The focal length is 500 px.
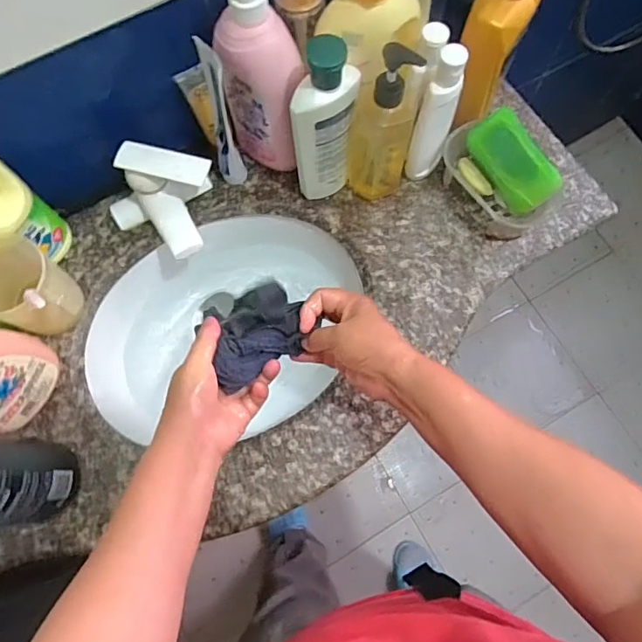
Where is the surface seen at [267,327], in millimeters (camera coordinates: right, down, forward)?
(-52, 6, 489)

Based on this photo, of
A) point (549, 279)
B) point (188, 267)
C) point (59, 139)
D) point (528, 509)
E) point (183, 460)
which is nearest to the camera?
point (528, 509)

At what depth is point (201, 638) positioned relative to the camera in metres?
1.101

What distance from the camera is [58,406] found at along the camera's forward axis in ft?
1.895

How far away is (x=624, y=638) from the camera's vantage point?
0.303m

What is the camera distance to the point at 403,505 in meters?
1.255

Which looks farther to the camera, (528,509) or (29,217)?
(29,217)

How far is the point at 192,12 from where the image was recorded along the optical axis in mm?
504

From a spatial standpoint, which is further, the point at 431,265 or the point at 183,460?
the point at 431,265

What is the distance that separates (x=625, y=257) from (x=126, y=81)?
129.9 cm

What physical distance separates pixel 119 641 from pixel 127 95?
1.780 feet

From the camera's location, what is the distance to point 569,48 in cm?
94.3

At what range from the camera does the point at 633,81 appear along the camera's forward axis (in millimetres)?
1298

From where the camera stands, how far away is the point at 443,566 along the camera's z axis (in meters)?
1.201

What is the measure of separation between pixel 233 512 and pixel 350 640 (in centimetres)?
22.9

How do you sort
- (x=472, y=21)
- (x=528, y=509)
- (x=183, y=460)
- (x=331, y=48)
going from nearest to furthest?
(x=528, y=509)
(x=183, y=460)
(x=331, y=48)
(x=472, y=21)

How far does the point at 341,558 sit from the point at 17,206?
105.2 cm

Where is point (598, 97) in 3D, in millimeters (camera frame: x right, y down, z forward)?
(742, -597, 1329)

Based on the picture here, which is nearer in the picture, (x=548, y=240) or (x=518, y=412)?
(x=548, y=240)

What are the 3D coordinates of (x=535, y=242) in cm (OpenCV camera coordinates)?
(26.7, -9.8, 62.5)

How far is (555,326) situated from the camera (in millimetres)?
1409

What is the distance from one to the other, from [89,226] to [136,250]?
0.070 meters

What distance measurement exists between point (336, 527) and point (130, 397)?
2.473 feet
